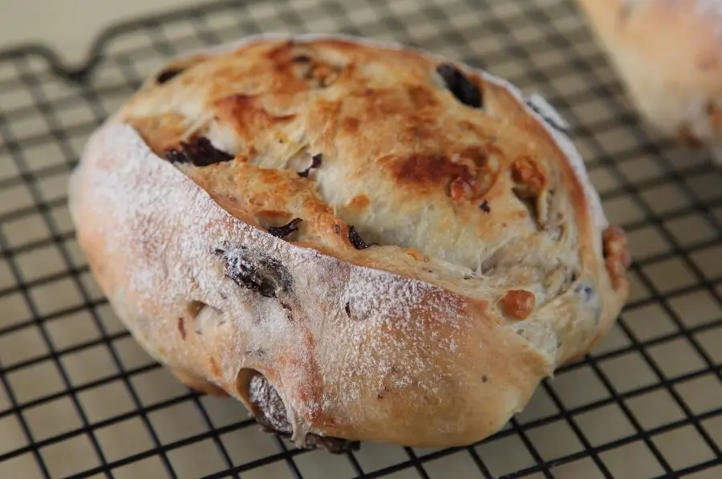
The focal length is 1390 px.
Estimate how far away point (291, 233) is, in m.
0.365
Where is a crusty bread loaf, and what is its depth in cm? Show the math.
Position in the image: (346, 236)
Endpoints: (74, 176), (623, 300)
Size in the image = √((623 - 74)² + (300 - 176)²) = 563 px
Actual size ≈ 15.0 cm
Distance = focal length · actual size / size in the image = 1390 · 15.0 / 563 = 37.0 cm
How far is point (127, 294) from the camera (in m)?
0.381
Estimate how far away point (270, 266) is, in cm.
35.8
